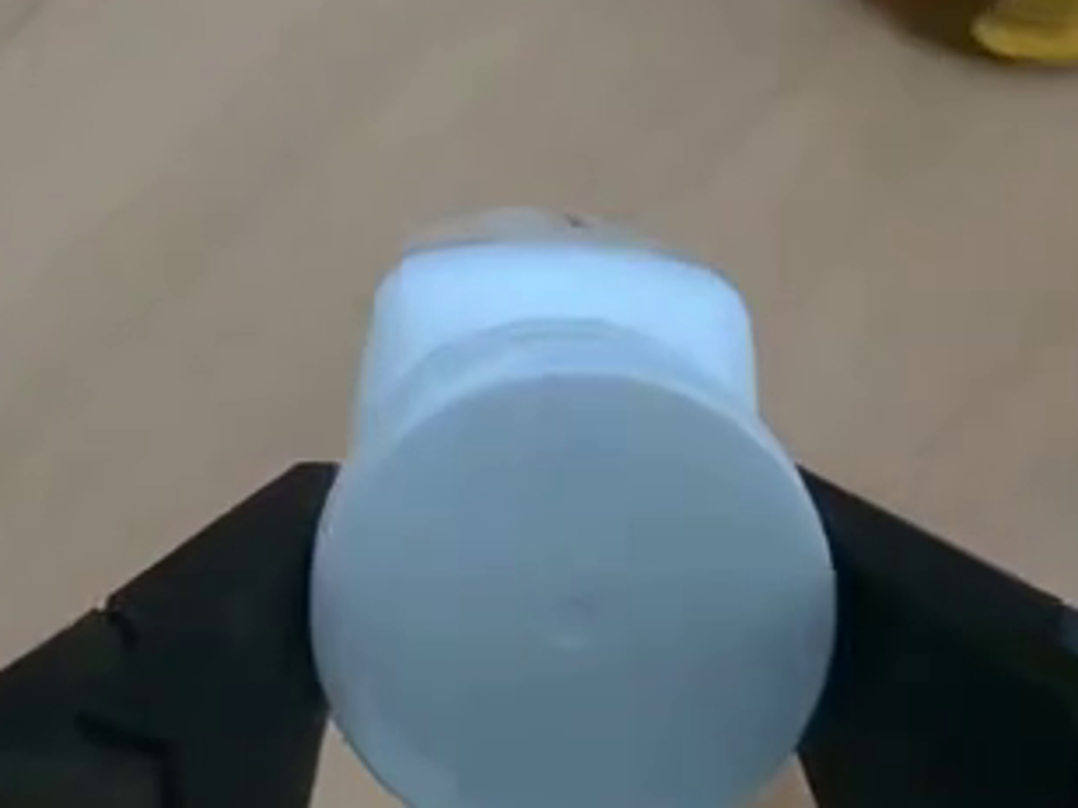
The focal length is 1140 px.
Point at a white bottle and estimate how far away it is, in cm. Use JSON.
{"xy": [572, 571], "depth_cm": 8.0}
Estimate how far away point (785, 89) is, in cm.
19.6
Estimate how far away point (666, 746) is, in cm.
8.3
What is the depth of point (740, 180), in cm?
19.5
